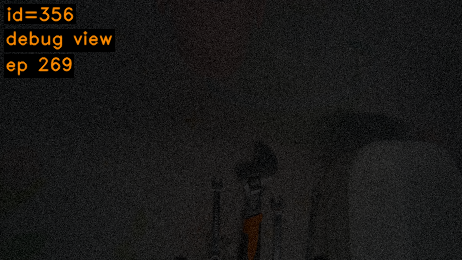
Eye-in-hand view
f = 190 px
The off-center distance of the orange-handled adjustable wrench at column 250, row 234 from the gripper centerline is 0.001m right.
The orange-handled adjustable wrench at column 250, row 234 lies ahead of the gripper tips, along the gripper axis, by 0.104m.
